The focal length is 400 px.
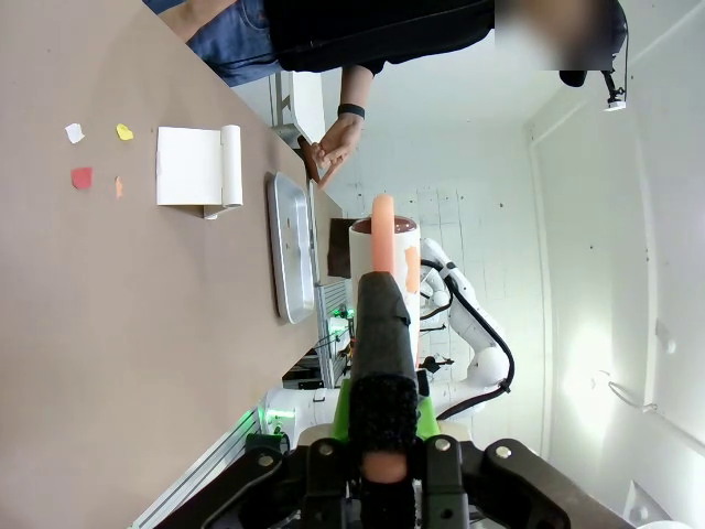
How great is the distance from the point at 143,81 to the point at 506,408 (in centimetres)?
423.8

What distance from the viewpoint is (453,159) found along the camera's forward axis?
12.850ft

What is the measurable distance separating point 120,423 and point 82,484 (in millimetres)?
84

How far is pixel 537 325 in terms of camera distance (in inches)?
148.64

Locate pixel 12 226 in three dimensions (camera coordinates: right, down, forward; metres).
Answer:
(-0.262, -0.034, 0.227)

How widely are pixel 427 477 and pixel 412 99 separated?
3.828 meters

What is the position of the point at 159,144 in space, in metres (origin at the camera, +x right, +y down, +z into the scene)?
(-0.243, -0.158, 0.446)

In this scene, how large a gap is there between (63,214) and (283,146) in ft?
2.704

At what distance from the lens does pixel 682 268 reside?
168.6 cm

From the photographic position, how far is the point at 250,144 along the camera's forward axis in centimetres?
79.6

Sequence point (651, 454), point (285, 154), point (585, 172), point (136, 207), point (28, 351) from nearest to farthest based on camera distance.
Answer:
point (28, 351), point (136, 207), point (285, 154), point (651, 454), point (585, 172)

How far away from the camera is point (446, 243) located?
3921mm

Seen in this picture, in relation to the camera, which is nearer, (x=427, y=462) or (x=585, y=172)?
(x=427, y=462)

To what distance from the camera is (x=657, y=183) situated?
72.85 inches

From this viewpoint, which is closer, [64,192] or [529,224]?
[64,192]

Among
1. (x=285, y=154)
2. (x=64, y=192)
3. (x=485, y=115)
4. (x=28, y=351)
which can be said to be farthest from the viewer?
(x=485, y=115)

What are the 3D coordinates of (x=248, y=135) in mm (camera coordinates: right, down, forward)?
(-217, -282, 783)

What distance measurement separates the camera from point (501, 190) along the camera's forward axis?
384.0cm

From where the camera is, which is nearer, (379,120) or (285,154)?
(285,154)

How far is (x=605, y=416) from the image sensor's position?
256.4 centimetres

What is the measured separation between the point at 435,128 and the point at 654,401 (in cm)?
324.6

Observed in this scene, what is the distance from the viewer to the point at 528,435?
3.790m

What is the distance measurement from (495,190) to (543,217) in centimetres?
57.3
